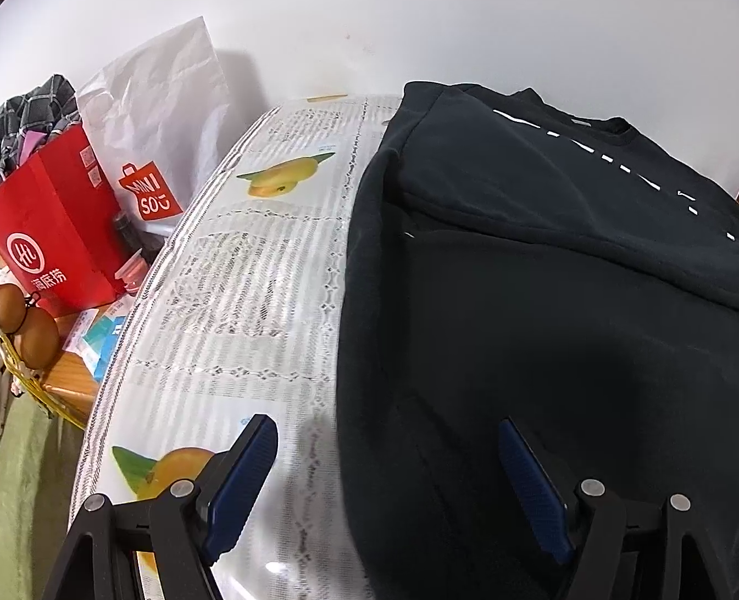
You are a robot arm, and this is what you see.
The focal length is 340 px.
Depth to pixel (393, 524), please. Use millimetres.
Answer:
The camera is separated from pixel (393, 524) by 102 millimetres.
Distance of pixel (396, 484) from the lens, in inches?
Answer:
Looking through the camera, pixel (396, 484) is about 4.3 inches away.
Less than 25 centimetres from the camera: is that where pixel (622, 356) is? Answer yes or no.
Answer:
Yes.
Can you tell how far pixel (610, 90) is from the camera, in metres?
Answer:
The estimated depth of pixel (610, 90) from the camera is 0.361 metres.
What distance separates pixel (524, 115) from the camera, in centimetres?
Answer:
In this image, the depth of pixel (524, 115) is roughly 34.5 centimetres.
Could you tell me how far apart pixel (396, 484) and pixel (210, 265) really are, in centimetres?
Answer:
Pixel (396, 484) and pixel (210, 265) sit about 17.9 centimetres from each other.
